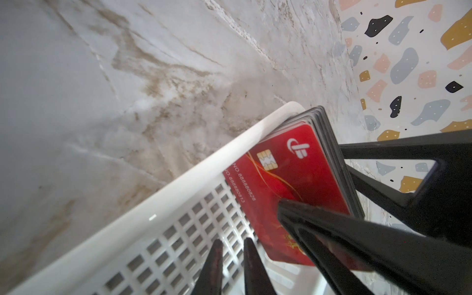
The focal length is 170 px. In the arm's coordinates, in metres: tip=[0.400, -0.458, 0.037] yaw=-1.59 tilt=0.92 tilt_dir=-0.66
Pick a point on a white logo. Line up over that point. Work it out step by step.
White logo: at (299, 148)
Going straight down, the gripper lands at: (225, 243)
Error right in the picture ≈ 0.007 m
Error up in the picture ≈ 0.047 m
Picture right, in the arm's axes = (cos(yaw), sin(yaw)) = (cos(-1.59), sin(-1.59)) = (-0.019, -1.000)
Picture up, in the arm's axes = (-sin(yaw), cos(yaw)) = (1.000, -0.019)
Move = error right × picture right + error up × picture up = 0.007 × (-0.019, -1.000) + 0.047 × (1.000, -0.019) = (0.047, -0.008) m
Target = tip + move = (0.400, -0.458) + (0.047, -0.008) = (0.447, -0.466) m
Length of the move = √(0.047² + (-0.008)²) = 0.048 m
Lined up already (within 0.02 m)? 0.048 ≥ 0.02, so no
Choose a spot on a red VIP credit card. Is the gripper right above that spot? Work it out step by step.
Red VIP credit card: at (289, 162)
Going straight down, the gripper lands at: (225, 243)
Error right in the picture ≈ 0.008 m
Error up in the picture ≈ 0.042 m
Picture right, in the arm's axes = (cos(yaw), sin(yaw)) = (cos(-1.59), sin(-1.59)) = (-0.019, -1.000)
Picture up, in the arm's axes = (-sin(yaw), cos(yaw)) = (1.000, -0.019)
Move = error right × picture right + error up × picture up = 0.008 × (-0.019, -1.000) + 0.042 × (1.000, -0.019) = (0.042, -0.009) m
Target = tip + move = (0.400, -0.458) + (0.042, -0.009) = (0.442, -0.467) m
Length of the move = √(0.042² + (-0.009)²) = 0.043 m
Lined up (within 0.02 m)? 0.043 ≥ 0.02, so no
